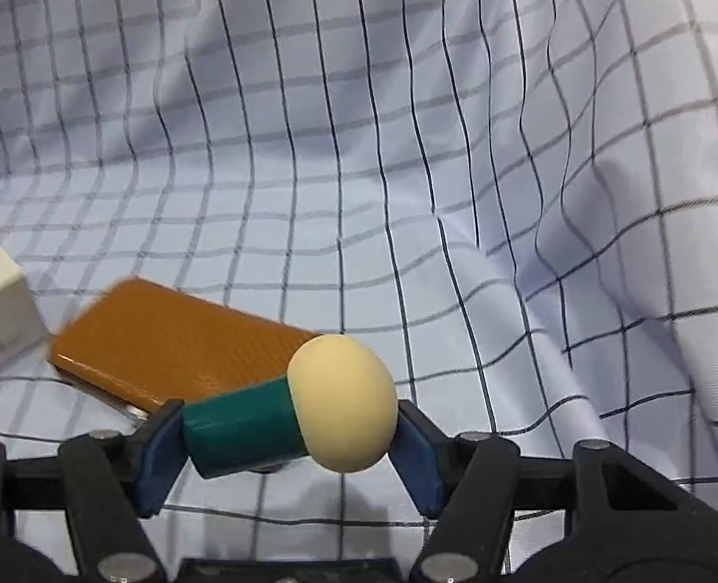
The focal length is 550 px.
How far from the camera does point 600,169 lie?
23.5cm

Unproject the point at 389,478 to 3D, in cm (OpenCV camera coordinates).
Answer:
(1.5, 8.2, 23.3)

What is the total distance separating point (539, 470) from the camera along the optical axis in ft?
0.294

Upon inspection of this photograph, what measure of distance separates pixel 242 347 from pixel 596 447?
0.685ft

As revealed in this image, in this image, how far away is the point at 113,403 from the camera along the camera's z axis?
0.258 m

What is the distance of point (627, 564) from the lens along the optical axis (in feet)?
0.181

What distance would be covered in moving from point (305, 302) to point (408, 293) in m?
0.062

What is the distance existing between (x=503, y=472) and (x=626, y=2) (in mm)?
252

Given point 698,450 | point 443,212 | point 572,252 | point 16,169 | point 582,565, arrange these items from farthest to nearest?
1. point 16,169
2. point 443,212
3. point 572,252
4. point 698,450
5. point 582,565

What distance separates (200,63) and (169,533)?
0.341 m

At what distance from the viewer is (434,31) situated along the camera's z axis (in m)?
0.376

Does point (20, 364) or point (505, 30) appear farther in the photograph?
point (505, 30)

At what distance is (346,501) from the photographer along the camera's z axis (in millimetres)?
222

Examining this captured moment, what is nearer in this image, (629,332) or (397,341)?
(629,332)

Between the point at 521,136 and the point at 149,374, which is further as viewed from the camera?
the point at 521,136

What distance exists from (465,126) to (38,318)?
0.317m

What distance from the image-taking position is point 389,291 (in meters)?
0.331

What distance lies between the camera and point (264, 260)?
0.363 meters

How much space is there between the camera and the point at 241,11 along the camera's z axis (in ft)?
1.212

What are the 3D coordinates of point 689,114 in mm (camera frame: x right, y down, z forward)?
(141, -72, 192)

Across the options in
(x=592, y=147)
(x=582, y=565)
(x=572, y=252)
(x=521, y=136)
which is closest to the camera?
(x=582, y=565)

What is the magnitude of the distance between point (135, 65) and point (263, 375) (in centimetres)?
30.7

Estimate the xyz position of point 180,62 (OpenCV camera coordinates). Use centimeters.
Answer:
(-13.8, -18.3, 39.3)
